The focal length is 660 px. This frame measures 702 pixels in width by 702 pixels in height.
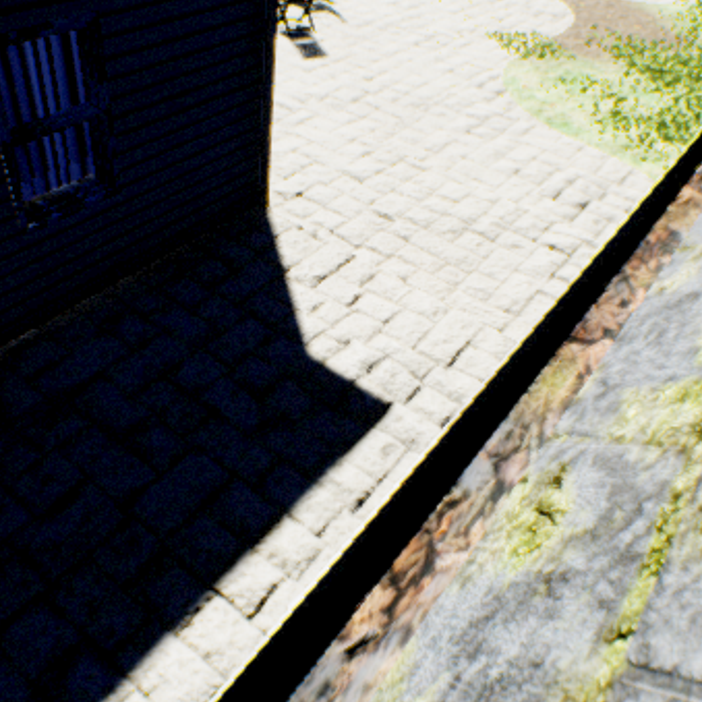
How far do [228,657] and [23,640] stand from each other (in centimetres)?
130

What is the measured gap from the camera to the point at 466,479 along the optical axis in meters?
1.47

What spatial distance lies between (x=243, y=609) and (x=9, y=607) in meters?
1.53

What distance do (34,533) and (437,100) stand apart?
360 inches

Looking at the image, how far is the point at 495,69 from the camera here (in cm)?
1235

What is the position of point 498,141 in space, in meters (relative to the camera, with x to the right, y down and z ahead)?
(2.22, -3.18, 10.17)

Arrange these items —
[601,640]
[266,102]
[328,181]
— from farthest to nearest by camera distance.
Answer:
[328,181]
[266,102]
[601,640]

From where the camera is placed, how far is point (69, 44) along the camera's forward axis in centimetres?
539

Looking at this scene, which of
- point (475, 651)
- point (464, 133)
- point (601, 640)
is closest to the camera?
point (601, 640)

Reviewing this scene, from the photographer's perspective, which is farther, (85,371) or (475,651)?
(85,371)

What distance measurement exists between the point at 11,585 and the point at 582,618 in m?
4.52

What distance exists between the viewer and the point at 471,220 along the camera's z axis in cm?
845

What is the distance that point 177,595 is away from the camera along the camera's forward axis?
449cm

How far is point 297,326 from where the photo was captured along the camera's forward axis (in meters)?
6.60

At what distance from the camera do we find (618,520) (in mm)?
1022

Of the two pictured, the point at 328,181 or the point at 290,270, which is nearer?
the point at 290,270

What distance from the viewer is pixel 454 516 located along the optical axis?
4.57 feet

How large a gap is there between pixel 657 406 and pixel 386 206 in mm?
7456

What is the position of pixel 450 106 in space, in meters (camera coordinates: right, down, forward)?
(1.61, -3.98, 10.89)

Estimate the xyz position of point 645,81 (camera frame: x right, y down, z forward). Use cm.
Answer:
(559, -513, 1284)

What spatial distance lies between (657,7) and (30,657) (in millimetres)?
19038

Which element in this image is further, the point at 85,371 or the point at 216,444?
the point at 85,371

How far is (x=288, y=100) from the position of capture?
10.3 metres
